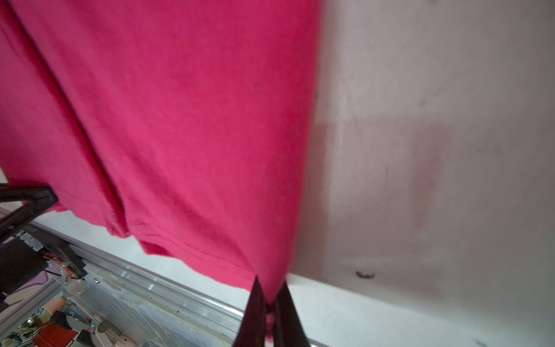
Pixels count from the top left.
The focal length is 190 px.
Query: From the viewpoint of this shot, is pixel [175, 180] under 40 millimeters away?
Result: No
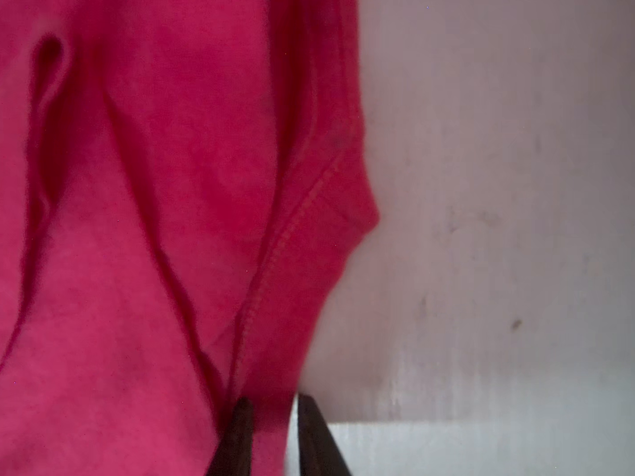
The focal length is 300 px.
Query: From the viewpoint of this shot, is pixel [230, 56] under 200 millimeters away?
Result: Yes
